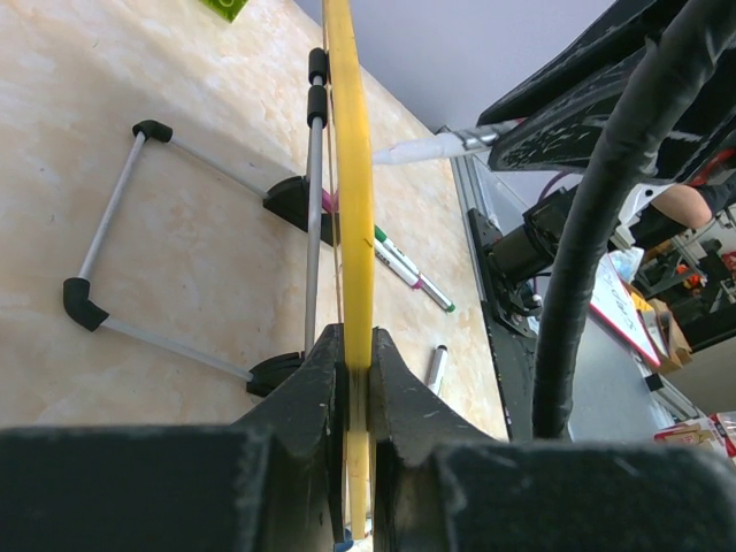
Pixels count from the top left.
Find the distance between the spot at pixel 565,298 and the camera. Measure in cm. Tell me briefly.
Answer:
9.3 cm, roughly.
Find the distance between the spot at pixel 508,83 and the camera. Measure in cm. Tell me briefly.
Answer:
79.6 cm, roughly.
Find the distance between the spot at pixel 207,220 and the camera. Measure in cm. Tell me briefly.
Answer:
31.4 cm, roughly.
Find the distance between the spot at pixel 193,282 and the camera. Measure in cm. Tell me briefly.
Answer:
27.9 cm, roughly.
